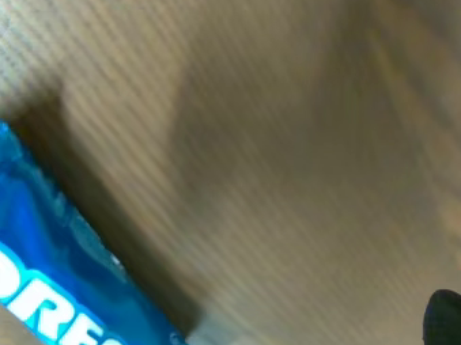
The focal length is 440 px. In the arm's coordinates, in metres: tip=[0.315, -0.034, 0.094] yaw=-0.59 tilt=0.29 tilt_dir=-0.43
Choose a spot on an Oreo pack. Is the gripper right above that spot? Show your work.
Oreo pack: at (44, 283)
Going straight down, the gripper lands at: (133, 157)
Offset right in the image ≈ -0.039 m
Offset up in the image ≈ -0.028 m
Image right, in the arm's axes = (cos(yaw), sin(yaw)) = (cos(-0.59), sin(-0.59)) = (0.831, -0.556)
Image up, in the arm's axes = (-sin(yaw), cos(yaw)) = (0.556, 0.831)
Move = offset right × image right + offset up × image up = -0.039 × (0.831, -0.556) + (-0.028) × (0.556, 0.831) = (-0.048, -0.002) m
Goal = tip + move = (0.315, -0.034) + (-0.048, -0.002) = (0.267, -0.036) m
Length of the move = √((-0.048)² + (-0.002)²) = 0.048 m
Lined up (within 0.02 m)? 0.048 ≥ 0.02, so no
